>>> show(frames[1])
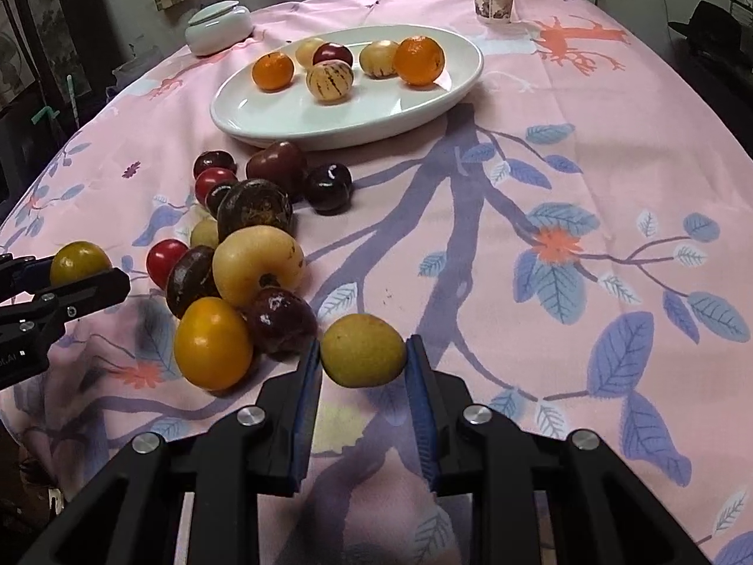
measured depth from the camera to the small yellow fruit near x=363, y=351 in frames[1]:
107 mm.
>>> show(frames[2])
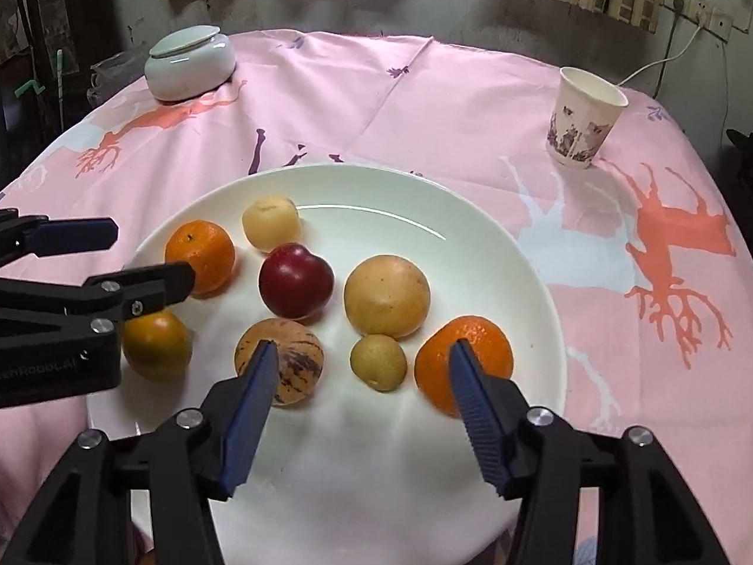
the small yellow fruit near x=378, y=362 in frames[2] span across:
30 mm.
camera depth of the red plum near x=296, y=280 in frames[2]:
181 mm.
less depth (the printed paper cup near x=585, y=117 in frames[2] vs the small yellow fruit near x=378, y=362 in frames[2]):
The small yellow fruit.
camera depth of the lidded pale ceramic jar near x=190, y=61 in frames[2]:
391 mm.
